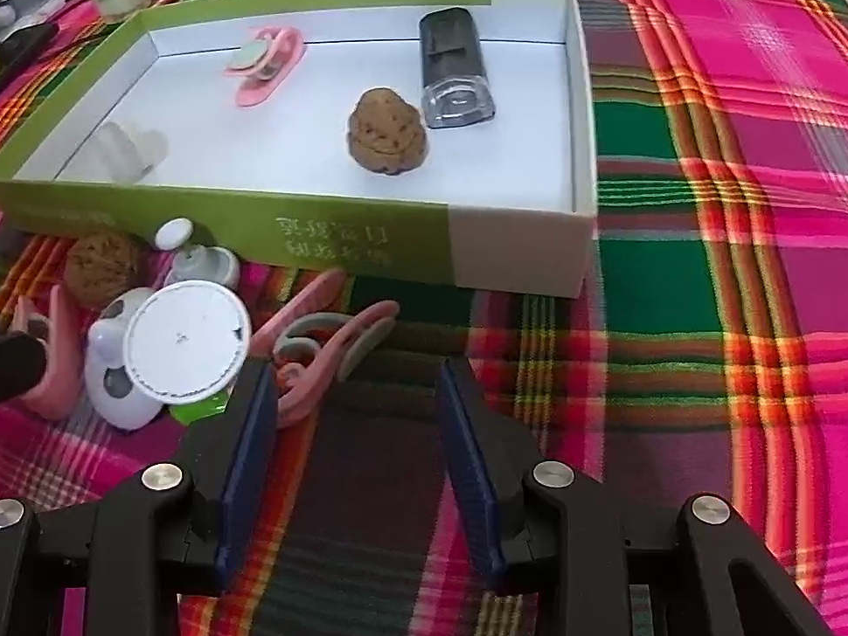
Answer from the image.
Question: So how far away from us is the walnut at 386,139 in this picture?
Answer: 17.7 centimeters.

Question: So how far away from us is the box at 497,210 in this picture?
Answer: 12.8 centimeters.

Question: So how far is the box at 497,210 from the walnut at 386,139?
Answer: 6.1 centimeters.

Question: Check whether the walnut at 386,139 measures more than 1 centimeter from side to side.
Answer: Yes.

